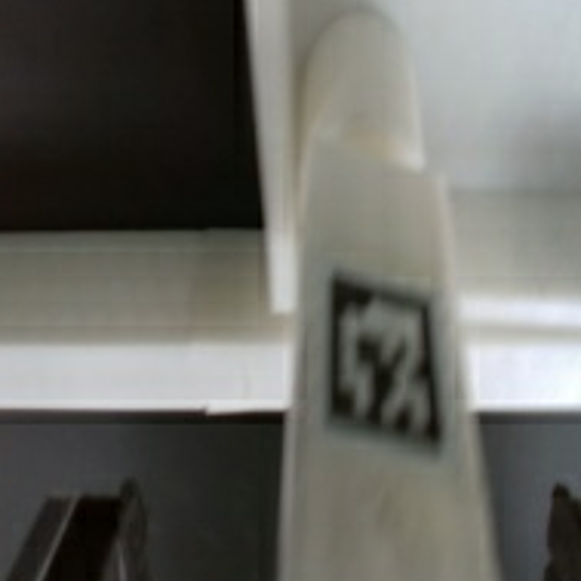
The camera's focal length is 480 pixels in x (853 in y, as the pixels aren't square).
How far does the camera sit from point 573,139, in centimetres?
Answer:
14.4 centimetres
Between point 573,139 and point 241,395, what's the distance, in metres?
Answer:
0.115 metres
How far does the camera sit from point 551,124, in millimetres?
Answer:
143 millimetres
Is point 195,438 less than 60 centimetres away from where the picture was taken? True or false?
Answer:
true
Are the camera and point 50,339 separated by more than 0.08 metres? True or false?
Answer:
true
